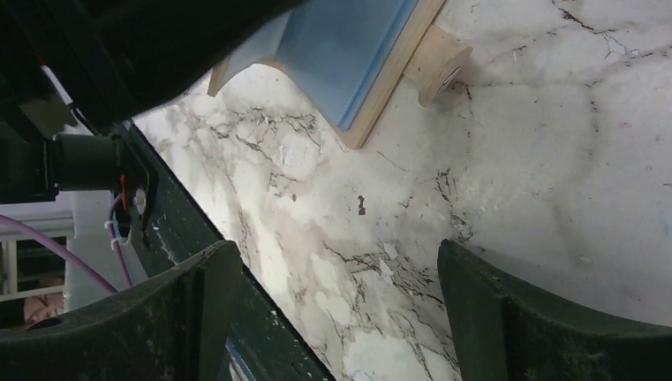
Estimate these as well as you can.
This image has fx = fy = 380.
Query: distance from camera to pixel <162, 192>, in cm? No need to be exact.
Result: I'd say 38 cm.
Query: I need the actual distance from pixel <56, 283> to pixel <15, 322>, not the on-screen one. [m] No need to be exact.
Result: About 0.26 m.
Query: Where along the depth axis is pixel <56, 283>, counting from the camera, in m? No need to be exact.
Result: The camera is 2.29 m from pixel <56, 283>.
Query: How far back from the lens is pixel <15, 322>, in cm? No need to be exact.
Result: Maybe 217 cm.
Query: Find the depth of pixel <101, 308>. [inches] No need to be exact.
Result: 3 in from the camera.
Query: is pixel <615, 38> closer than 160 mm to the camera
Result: Yes.
